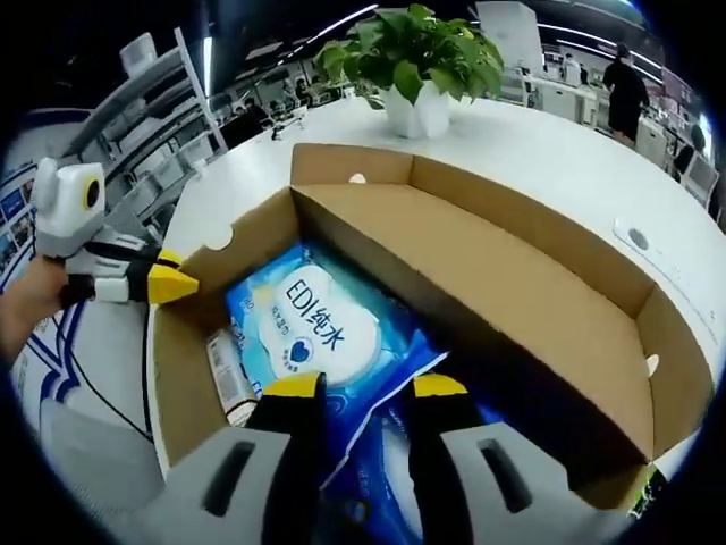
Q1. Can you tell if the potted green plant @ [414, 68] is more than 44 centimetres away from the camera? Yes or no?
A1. no

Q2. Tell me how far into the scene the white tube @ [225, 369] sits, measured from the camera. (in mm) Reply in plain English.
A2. Looking through the camera, the white tube @ [225, 369] is about 152 millimetres away.

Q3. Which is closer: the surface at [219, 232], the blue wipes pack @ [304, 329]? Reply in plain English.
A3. Comparing the surface at [219, 232] with the blue wipes pack @ [304, 329], the nearer to the camera is the blue wipes pack @ [304, 329].

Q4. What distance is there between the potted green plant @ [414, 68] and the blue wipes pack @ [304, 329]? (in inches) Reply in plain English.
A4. The distance separating the potted green plant @ [414, 68] and the blue wipes pack @ [304, 329] is roughly 15.3 inches.

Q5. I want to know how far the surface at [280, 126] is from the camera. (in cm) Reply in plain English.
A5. From where the picture was taken, the surface at [280, 126] is about 99.0 centimetres away.

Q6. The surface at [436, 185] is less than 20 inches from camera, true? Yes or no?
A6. yes

